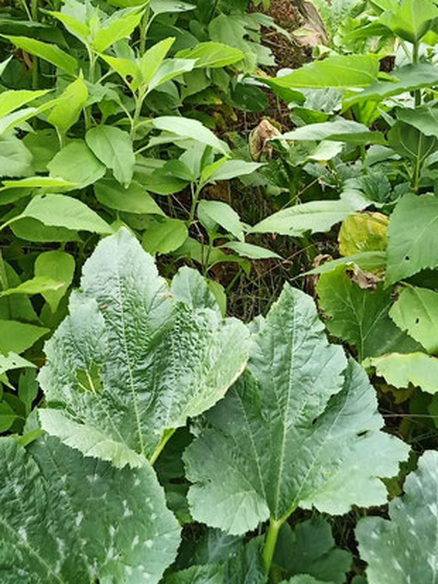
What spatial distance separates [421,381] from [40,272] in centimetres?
66

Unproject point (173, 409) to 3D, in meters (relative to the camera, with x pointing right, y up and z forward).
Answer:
(-0.07, -0.18, 1.29)

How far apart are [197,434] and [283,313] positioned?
9.2 inches

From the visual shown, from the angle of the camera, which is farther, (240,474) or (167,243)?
(167,243)

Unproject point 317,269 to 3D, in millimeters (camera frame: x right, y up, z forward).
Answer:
(187, 48, 1563)

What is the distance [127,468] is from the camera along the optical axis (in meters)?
1.21

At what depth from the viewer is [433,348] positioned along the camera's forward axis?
4.54 ft

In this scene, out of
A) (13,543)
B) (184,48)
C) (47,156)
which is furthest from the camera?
(184,48)

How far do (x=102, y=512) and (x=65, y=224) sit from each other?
43 cm

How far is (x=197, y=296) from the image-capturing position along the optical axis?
135 cm

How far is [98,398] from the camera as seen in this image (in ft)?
4.15

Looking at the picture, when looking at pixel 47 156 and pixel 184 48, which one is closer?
pixel 47 156

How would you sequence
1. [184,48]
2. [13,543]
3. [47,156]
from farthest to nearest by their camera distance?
[184,48]
[47,156]
[13,543]

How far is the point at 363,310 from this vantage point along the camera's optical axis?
5.06 feet

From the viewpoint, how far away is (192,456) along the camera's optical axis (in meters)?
1.24

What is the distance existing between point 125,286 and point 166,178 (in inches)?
15.6

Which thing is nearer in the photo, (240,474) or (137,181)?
(240,474)

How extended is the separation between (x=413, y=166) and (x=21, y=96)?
757 mm

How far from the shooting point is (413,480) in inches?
49.3

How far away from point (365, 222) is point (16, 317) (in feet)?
2.41

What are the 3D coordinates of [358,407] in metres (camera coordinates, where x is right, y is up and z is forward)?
(0.21, -0.17, 1.29)

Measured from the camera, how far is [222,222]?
152 cm

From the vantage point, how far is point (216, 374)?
124cm
